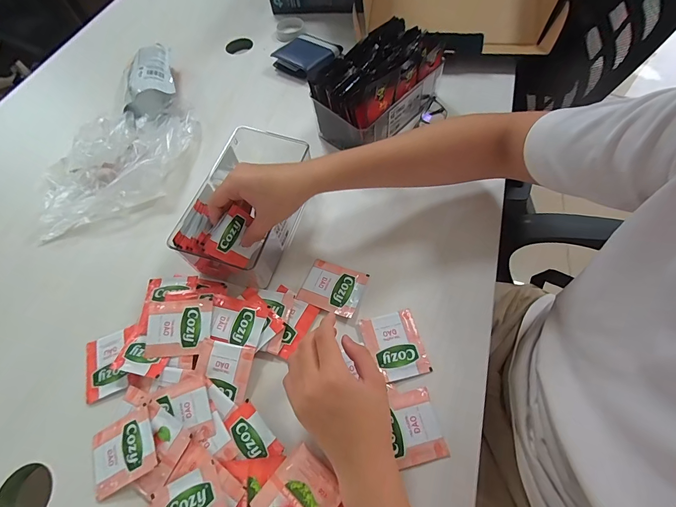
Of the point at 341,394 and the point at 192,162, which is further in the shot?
the point at 192,162

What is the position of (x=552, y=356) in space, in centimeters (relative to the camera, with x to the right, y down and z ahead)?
(26.0, 12.5, 41.2)

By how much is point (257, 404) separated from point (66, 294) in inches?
13.24

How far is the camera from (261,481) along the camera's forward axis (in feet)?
1.087

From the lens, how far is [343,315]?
41.4cm

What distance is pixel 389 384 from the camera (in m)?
0.372

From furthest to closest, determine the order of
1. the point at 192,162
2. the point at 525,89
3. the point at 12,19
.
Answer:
the point at 12,19
the point at 525,89
the point at 192,162

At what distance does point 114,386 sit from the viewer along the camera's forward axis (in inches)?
15.60

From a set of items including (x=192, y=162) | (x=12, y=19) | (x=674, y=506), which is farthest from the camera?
(x=12, y=19)

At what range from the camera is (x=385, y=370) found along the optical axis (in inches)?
14.85

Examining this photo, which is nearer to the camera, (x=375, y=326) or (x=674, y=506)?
(x=674, y=506)

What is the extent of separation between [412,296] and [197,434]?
283 mm

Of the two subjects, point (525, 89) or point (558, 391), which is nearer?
point (558, 391)

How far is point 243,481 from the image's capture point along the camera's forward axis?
1.088ft

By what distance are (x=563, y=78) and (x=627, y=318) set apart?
19.64 inches

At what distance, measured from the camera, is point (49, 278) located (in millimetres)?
492

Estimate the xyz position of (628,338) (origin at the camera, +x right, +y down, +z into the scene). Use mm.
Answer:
(262, 77, 307)

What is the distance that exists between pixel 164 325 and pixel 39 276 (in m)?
0.252

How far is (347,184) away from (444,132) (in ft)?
0.413

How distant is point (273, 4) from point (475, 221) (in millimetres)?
687

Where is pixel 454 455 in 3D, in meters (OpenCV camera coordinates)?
(0.116, 0.200, 0.337)

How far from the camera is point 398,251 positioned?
0.456m

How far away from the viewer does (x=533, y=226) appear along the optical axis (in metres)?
0.569
